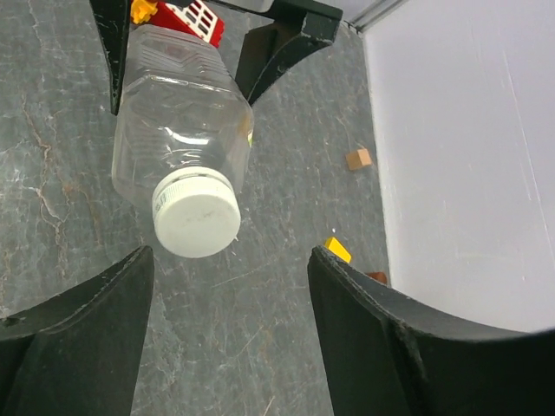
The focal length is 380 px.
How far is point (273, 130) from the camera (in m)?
0.59
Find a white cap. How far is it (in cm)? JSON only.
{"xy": [197, 224], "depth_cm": 16.9}
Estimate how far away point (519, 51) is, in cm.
60.4
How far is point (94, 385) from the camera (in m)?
0.09
